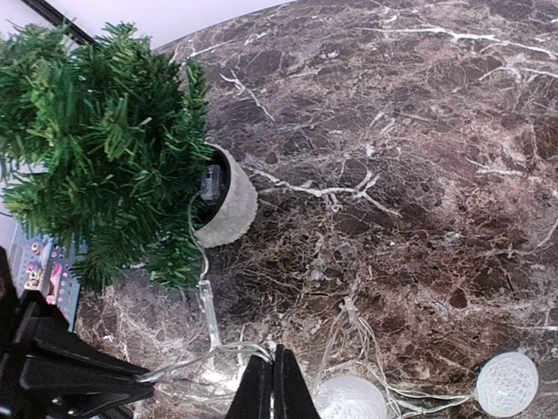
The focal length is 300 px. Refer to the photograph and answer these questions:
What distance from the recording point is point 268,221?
32.1cm

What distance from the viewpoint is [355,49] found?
348 mm

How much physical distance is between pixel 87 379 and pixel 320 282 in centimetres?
21.0

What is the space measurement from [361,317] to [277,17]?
481 mm

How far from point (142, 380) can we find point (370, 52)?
413 millimetres

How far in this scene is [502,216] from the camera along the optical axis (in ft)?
0.69

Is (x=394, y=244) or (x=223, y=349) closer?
(x=394, y=244)

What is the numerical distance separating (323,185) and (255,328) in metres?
0.16

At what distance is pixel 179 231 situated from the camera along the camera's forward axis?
22.0 cm

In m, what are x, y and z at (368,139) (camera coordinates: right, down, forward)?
(0.103, -0.075, 0.298)

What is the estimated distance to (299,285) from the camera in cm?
28.1

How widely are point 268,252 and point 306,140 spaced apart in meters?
0.13

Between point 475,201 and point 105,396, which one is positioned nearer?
point 105,396

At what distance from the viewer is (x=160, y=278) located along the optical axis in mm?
187

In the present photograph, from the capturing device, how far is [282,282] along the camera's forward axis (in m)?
0.29

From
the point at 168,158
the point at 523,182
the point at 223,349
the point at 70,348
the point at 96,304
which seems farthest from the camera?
the point at 96,304

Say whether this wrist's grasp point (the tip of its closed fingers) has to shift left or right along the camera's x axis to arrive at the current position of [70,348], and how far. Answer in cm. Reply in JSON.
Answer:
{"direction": "left", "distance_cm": 12.0}

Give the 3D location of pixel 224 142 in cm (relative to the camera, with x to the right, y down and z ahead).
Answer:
(-6.3, -9.1, 39.3)

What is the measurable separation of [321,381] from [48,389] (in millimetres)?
217

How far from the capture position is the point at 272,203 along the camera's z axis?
32.6cm

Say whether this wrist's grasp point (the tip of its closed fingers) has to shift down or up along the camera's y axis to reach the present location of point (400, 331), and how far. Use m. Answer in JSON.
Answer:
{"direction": "down", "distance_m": 0.051}

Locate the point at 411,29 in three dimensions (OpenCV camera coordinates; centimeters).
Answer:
(18.7, -24.1, 31.9)

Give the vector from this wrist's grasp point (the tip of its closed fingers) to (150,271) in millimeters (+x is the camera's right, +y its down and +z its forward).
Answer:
(-83, -11, 96)

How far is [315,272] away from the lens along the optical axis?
0.28m

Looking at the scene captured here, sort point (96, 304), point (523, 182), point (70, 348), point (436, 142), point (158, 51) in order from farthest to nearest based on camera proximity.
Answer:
1. point (158, 51)
2. point (96, 304)
3. point (436, 142)
4. point (523, 182)
5. point (70, 348)

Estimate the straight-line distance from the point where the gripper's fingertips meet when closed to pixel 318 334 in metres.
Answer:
0.18
